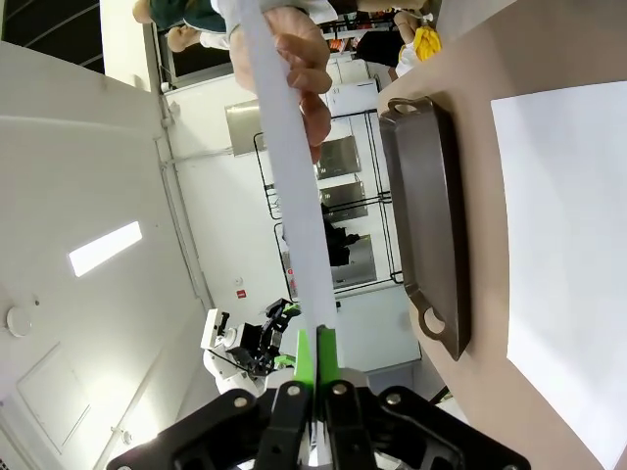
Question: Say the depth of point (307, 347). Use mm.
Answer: The depth is 125 millimetres.

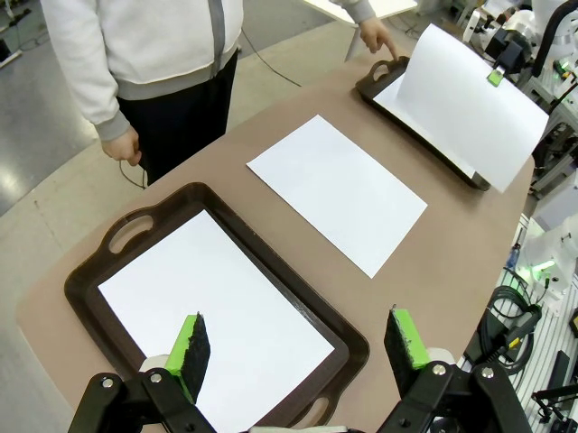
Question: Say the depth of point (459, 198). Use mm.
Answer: The depth is 639 millimetres.

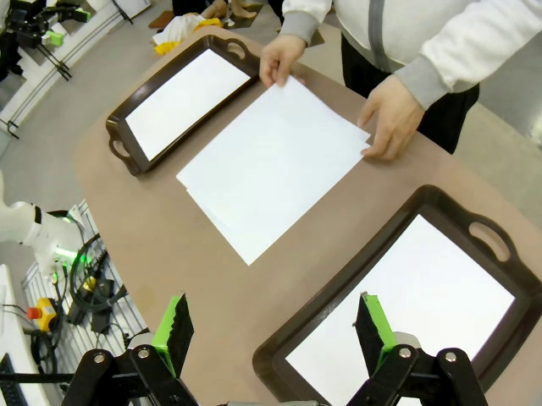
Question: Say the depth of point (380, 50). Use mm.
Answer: The depth is 545 millimetres.

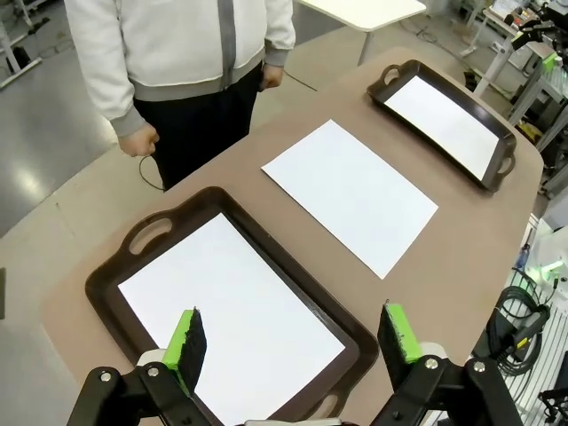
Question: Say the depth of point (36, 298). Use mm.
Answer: The depth is 1213 millimetres.

